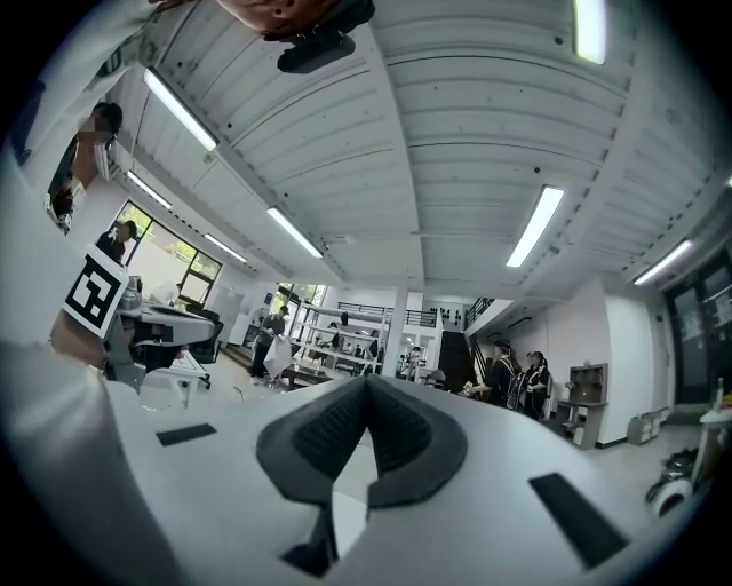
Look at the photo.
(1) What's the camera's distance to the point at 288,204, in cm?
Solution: 230.1 centimetres
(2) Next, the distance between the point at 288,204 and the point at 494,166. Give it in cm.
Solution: 263.4 centimetres
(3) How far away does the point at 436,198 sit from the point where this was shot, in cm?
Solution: 175.9 centimetres
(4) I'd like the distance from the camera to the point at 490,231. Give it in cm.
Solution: 195.3 centimetres
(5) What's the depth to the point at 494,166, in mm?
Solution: 1196 millimetres
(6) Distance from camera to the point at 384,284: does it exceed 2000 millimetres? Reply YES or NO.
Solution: YES
